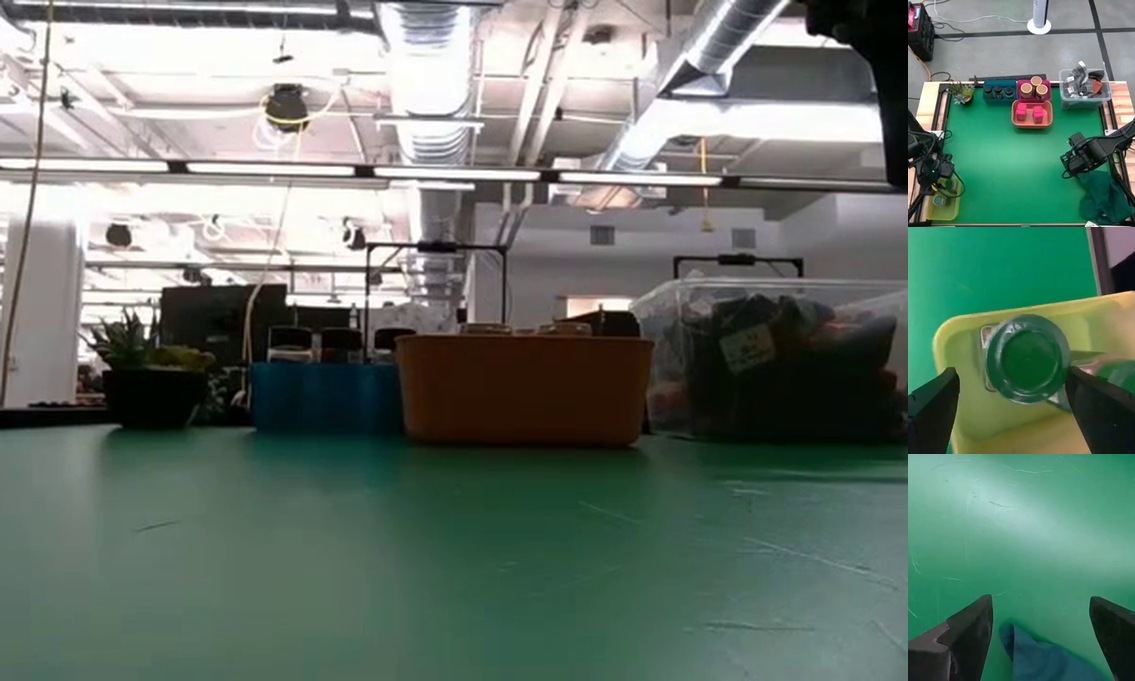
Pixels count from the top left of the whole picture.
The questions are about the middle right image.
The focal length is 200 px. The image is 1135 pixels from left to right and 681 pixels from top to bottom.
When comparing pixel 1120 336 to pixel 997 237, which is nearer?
pixel 997 237

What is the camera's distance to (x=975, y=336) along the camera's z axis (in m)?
0.196

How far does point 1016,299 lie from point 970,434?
0.142m

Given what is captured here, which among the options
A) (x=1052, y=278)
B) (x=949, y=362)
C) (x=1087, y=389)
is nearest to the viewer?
(x=1087, y=389)

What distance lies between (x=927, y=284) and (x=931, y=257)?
26 millimetres

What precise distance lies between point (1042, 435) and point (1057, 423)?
0.025 metres

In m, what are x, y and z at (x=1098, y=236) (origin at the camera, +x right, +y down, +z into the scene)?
(0.091, -0.125, 0.259)

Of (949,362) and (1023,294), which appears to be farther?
(1023,294)

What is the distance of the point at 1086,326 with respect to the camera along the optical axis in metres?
0.248

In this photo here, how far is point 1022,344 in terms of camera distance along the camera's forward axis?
99 millimetres

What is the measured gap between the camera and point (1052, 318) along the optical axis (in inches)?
8.89

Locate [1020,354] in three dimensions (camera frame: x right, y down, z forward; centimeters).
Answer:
(-0.1, 0.7, 9.9)

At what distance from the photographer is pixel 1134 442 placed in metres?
0.066

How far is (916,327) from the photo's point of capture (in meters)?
0.172

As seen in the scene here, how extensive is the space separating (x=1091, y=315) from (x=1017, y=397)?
0.586ft

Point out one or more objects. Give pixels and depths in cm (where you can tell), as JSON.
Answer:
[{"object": "green-topped clear jar", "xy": [1028, 358]}, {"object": "tray", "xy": [960, 335], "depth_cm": 18.9}]

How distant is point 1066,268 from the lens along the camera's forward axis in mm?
241

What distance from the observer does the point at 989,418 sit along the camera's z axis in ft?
0.650
